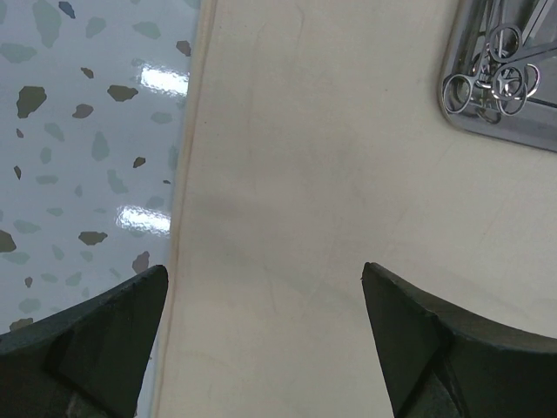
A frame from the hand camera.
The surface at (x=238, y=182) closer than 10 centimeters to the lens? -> no
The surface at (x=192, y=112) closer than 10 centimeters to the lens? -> no
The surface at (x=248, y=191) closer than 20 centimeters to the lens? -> no
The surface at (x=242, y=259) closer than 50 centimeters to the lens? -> yes
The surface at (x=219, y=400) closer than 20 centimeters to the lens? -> no
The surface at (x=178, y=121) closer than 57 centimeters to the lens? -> yes
